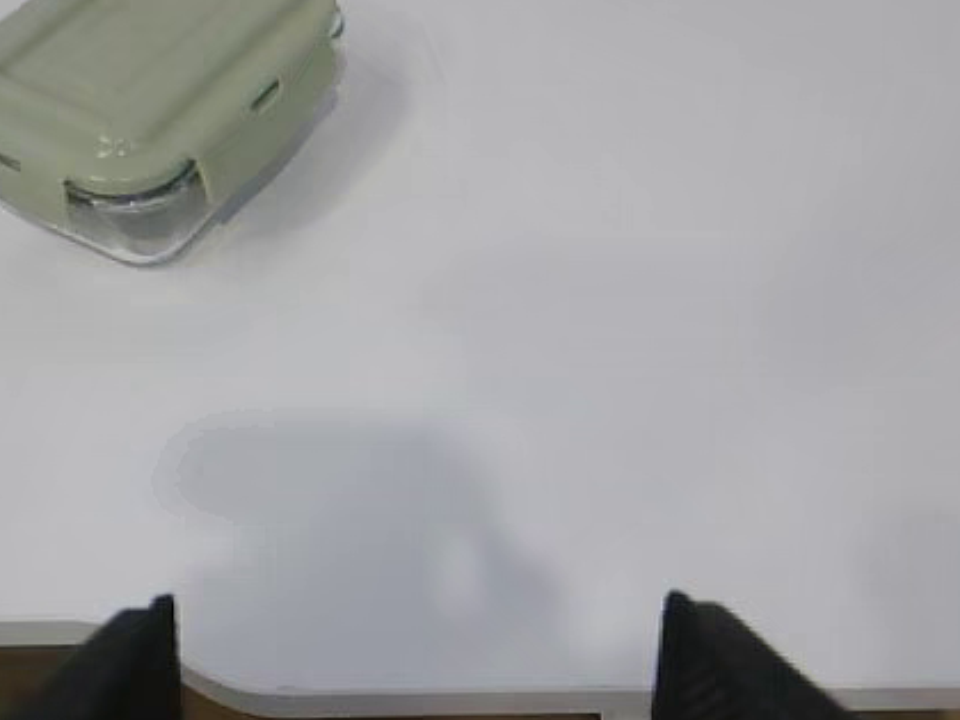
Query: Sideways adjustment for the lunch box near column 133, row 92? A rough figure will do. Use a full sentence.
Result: Seen from the wrist camera, the lunch box near column 133, row 92 is offset from the fingertips by 4 inches to the left.
